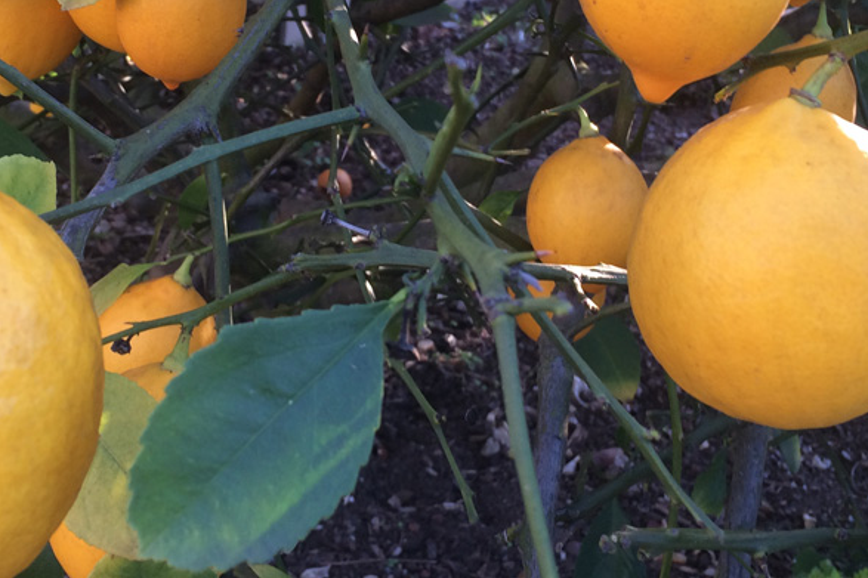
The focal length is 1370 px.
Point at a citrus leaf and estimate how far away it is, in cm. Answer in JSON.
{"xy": [259, 438], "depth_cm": 28.3}
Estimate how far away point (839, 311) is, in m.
0.32
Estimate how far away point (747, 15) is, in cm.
32.8
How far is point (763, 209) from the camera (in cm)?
32.4
